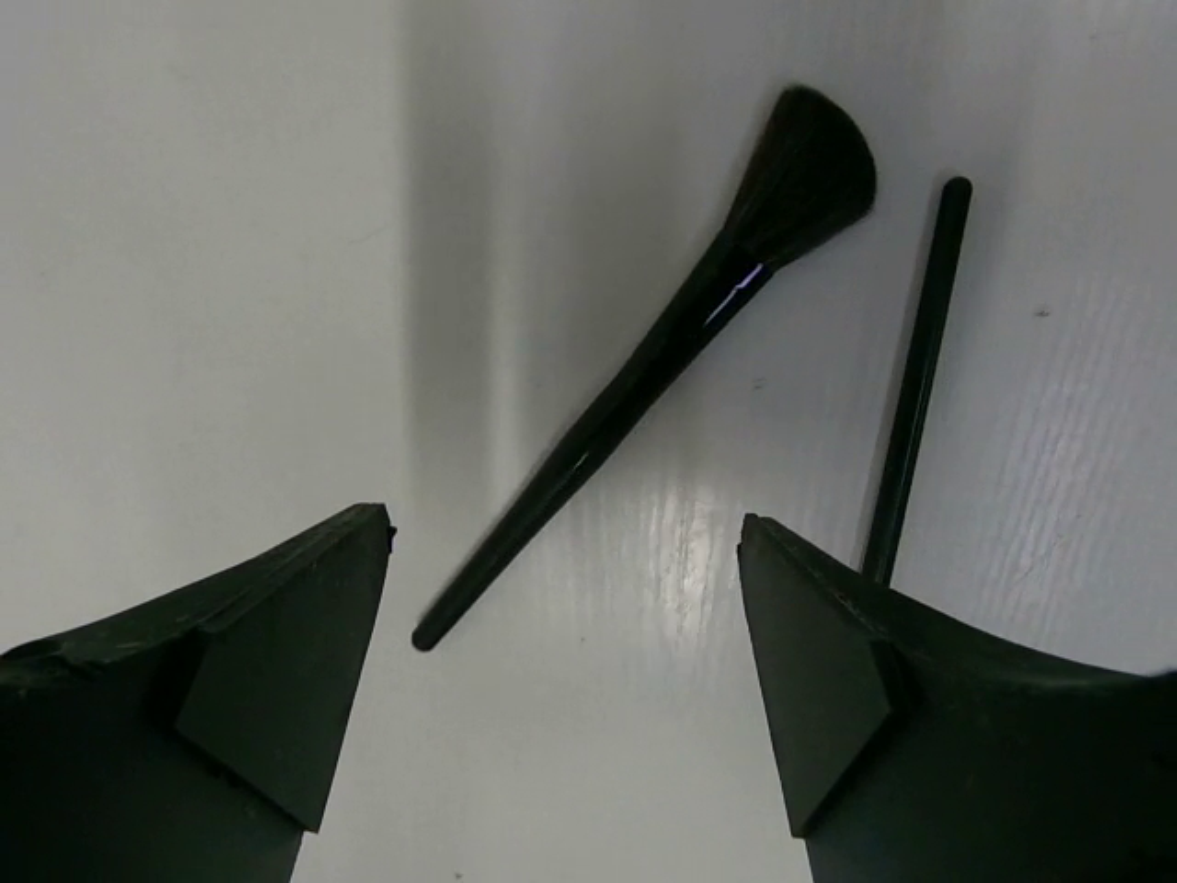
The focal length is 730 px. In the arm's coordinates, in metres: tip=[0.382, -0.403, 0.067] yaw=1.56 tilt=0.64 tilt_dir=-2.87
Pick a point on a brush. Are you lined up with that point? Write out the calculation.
Brush: at (806, 184)
Where the gripper would land if lowered vertically: (596, 474)
Gap right in the picture ≈ 0.046 m
Gap up in the picture ≈ 0.070 m
Picture right, in the arm's axes = (cos(yaw), sin(yaw)) = (cos(1.56), sin(1.56)) = (0.011, 1.000)
Picture up, in the arm's axes = (-sin(yaw), cos(yaw)) = (-1.000, 0.011)
Move = gap right × picture right + gap up × picture up = 0.046 × (0.011, 1.000) + 0.070 × (-1.000, 0.011) = (-0.069, 0.047) m
Goal = tip + move = (0.382, -0.403) + (-0.069, 0.047) = (0.313, -0.356) m
Length of the move = √((-0.069)² + 0.047²) = 0.083 m
Lined up (within 0.02 m)? 0.083 ≥ 0.02, so no
